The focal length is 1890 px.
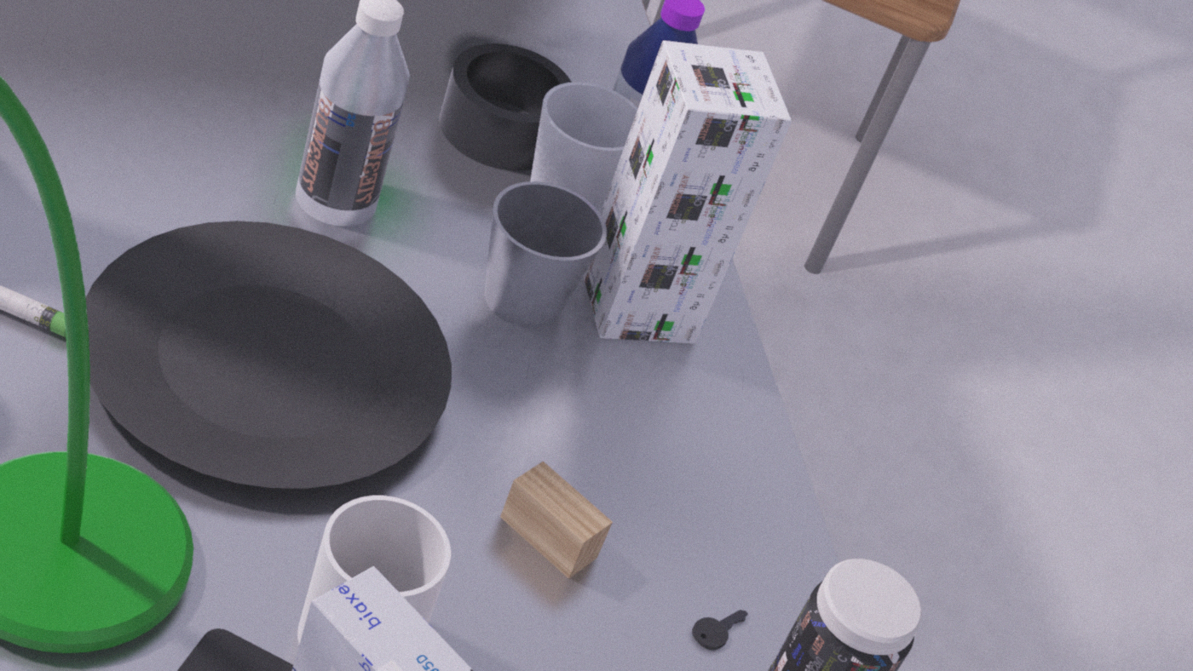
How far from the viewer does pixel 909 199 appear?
9.978 feet

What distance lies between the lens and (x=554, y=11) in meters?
1.636

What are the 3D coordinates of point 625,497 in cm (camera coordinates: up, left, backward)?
(-10.7, -1.9, -124.7)

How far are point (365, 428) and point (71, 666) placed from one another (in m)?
0.255

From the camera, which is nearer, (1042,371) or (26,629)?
(26,629)

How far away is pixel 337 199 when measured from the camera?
52.91 inches

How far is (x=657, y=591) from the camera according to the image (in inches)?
47.09

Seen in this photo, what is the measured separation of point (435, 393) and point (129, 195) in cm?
27.1

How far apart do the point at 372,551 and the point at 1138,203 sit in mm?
2386

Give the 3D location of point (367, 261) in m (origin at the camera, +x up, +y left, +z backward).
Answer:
(0.051, 0.159, -1.319)

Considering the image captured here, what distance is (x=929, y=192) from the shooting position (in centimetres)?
307.0

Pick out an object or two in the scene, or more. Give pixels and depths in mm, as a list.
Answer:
- block (556,519): 1169 mm
- key (716,629): 1182 mm

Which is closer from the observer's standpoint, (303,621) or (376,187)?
(303,621)

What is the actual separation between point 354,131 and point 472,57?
0.197 metres

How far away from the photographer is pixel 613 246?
1334 millimetres

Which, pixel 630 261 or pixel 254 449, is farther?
pixel 630 261

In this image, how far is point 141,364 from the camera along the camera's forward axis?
1.202 meters

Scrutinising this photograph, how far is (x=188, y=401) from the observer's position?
1.197 meters
